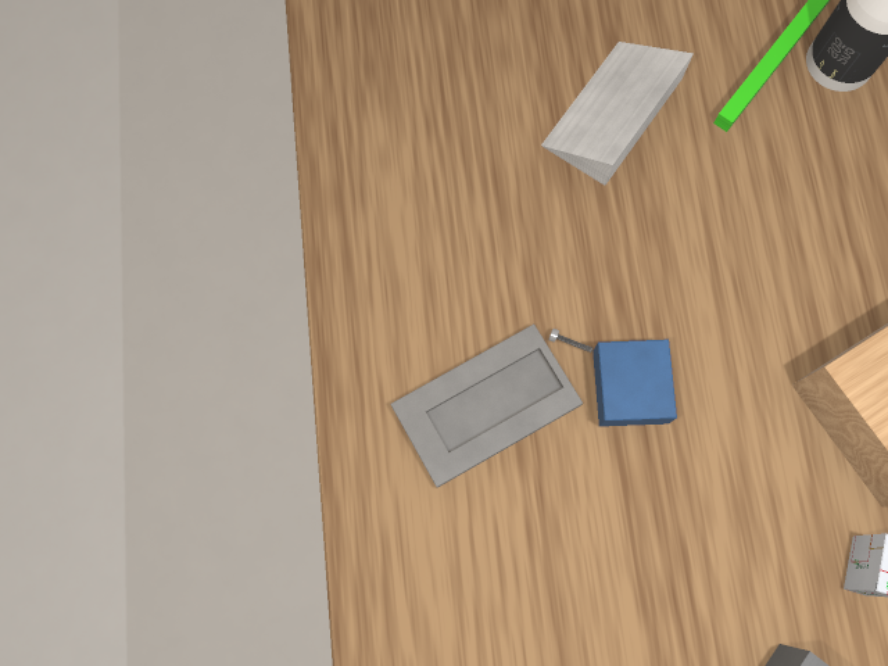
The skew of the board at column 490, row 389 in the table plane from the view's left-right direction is 29°.
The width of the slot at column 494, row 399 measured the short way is 4 cm.
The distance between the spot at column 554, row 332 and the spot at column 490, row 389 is 8 cm.
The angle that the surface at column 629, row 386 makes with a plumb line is 90°.
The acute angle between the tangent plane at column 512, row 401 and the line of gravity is 90°.
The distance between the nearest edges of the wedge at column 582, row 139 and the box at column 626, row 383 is 16 cm.
